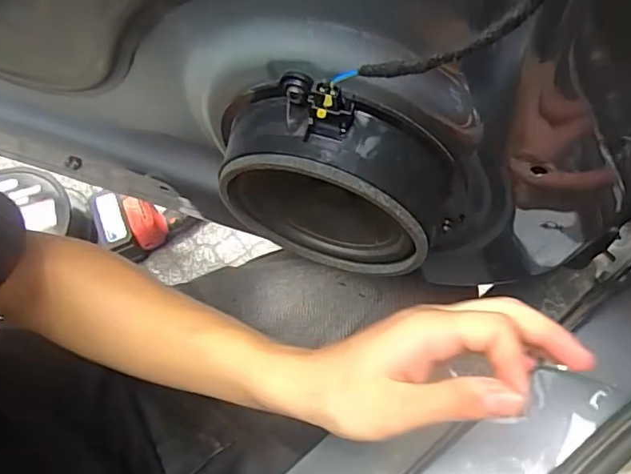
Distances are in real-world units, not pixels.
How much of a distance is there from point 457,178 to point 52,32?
0.259 m

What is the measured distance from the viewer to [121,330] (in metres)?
0.370

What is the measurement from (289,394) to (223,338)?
0.195 feet

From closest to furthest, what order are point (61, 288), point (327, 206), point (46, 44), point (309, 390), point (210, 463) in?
point (309, 390) → point (327, 206) → point (46, 44) → point (61, 288) → point (210, 463)

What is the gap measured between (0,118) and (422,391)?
403 mm

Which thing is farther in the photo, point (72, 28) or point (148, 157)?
point (148, 157)

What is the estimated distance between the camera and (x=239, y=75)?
0.274 metres

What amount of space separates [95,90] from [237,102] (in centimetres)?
13.6

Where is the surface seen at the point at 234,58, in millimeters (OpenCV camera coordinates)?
(-40, -88, 266)

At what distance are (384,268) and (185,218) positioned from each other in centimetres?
63.1

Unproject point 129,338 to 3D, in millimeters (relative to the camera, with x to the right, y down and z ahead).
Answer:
(-125, 68, 368)

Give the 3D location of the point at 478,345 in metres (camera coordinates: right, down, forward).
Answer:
(0.082, 0.055, 0.265)

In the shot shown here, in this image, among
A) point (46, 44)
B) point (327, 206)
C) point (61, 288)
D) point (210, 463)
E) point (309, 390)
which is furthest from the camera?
point (210, 463)

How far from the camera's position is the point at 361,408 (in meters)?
0.267

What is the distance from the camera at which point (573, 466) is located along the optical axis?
36.5 cm

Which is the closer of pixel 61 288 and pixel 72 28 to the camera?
pixel 72 28

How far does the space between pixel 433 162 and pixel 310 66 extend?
0.085m

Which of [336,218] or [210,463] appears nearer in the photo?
[336,218]

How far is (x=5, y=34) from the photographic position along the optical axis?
360 millimetres

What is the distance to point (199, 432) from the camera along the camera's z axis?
1.605ft

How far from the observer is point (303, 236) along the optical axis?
0.348m

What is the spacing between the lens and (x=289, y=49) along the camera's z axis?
0.794 feet

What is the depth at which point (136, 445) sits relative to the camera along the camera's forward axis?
434mm
